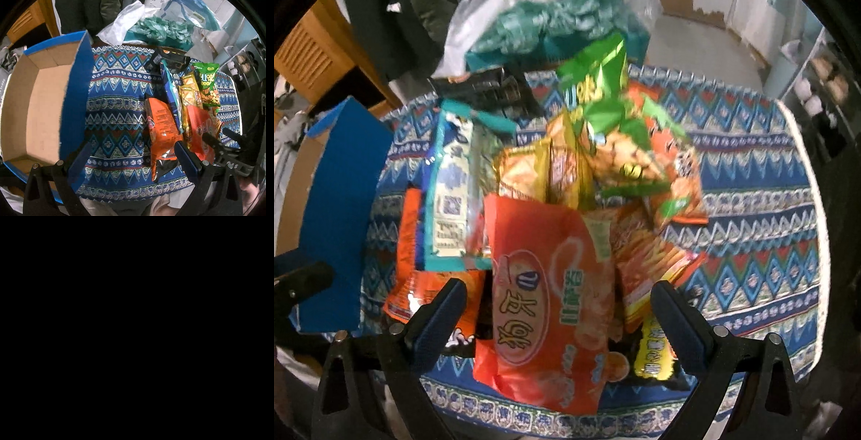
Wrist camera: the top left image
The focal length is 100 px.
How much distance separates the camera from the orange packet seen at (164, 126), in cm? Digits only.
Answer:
17.3
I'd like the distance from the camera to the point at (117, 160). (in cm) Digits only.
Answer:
19.1
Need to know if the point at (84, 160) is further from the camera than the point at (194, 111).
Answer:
Nope
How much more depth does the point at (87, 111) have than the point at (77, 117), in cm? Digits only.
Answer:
5.6
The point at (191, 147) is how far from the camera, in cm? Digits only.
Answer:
19.2
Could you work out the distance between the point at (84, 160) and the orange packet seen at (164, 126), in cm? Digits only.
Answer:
13.8
